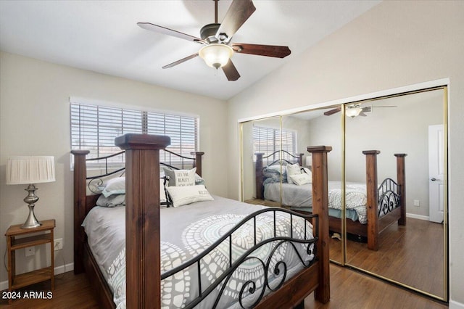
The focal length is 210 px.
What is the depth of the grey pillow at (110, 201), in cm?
236.1
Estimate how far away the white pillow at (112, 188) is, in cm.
243.0
